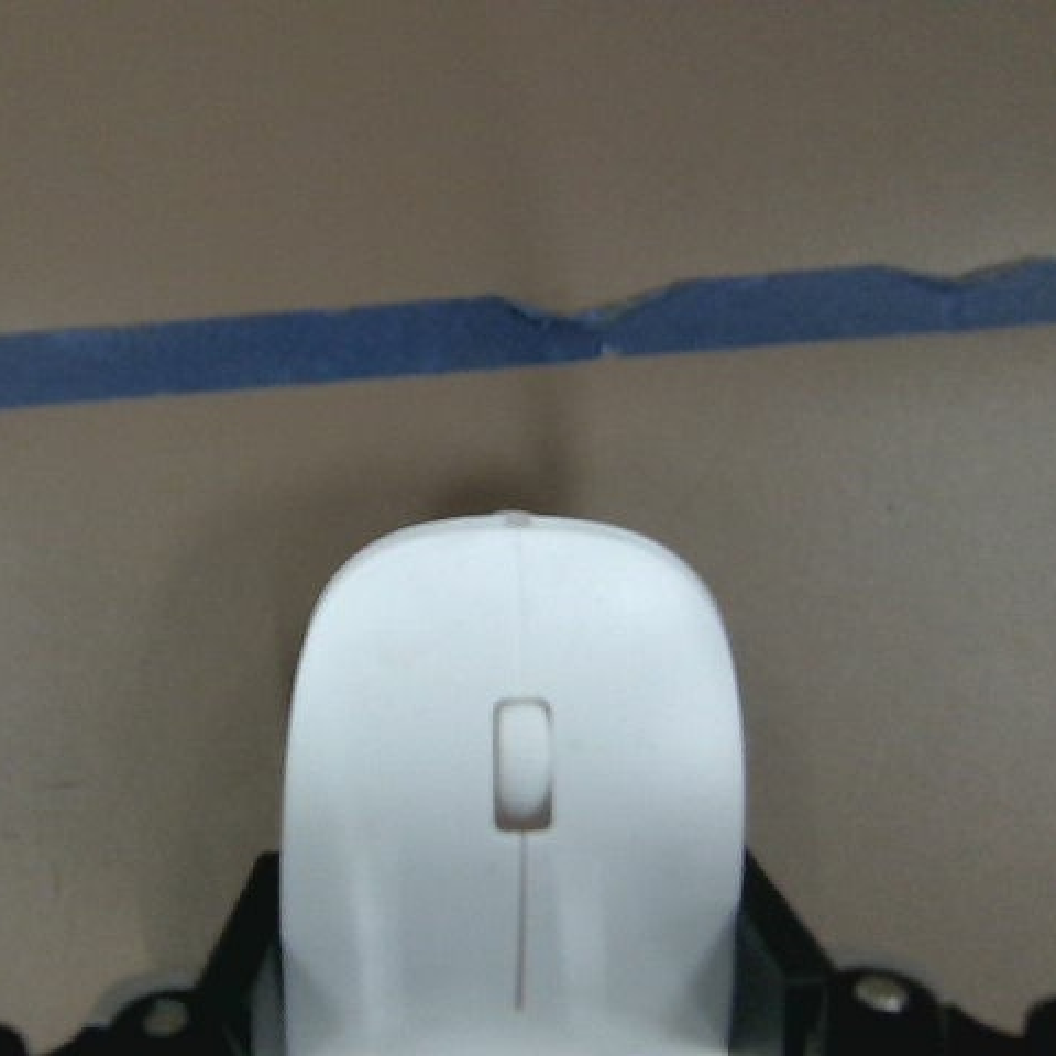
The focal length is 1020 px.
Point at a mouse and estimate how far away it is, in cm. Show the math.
Position in the image: (511, 863)
Edges: (284, 784), (742, 784)
Size in the image = 742 - 284 = 458 px
True size ~ 5.5 cm
Depth = focal length * true size / size in the image = 1020 * 5.5 / 458 = 12.2 cm
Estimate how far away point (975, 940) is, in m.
0.17
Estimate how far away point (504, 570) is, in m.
0.12
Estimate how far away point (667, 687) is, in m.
0.12
